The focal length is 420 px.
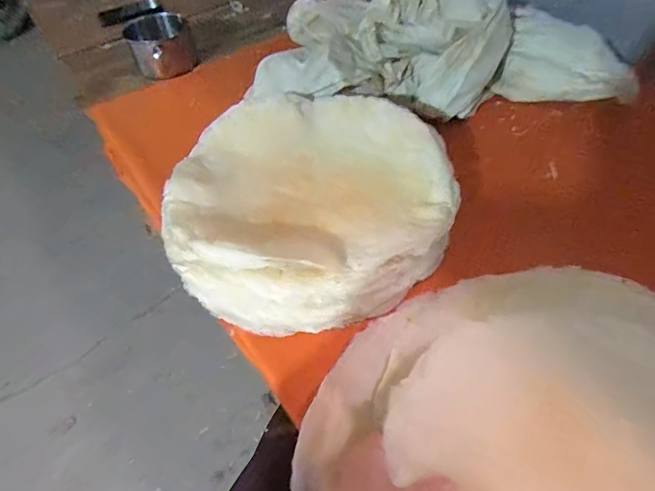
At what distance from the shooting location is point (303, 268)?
16.98 inches

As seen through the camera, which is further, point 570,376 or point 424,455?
point 570,376

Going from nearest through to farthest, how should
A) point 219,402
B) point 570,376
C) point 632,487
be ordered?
point 632,487, point 570,376, point 219,402

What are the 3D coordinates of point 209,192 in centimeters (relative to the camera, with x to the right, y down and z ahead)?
(-15.5, -7.0, 55.5)

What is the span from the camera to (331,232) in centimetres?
51.3

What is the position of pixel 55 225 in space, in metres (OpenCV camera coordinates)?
(-0.763, -0.056, 1.196)

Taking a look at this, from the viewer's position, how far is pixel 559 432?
0.388m

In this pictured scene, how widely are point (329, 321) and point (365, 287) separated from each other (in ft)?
0.218

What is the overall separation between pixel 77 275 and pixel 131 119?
2.479 feet

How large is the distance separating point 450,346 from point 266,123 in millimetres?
415

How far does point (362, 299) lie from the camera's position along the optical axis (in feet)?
1.505

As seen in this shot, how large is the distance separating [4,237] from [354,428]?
1.111 meters

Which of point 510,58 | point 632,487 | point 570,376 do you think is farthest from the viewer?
point 510,58

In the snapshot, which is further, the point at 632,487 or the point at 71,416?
the point at 71,416

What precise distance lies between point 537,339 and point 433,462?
176 millimetres

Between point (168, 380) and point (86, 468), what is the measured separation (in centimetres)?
27.0

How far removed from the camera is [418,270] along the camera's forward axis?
0.494 meters

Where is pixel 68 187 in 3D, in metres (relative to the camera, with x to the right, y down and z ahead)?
(-0.719, -0.162, 1.181)

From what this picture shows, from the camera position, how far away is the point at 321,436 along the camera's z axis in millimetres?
412

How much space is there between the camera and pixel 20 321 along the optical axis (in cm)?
129.9

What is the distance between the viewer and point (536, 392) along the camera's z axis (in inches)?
16.07

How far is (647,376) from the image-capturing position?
41.7 centimetres

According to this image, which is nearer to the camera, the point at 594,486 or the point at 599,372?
the point at 594,486
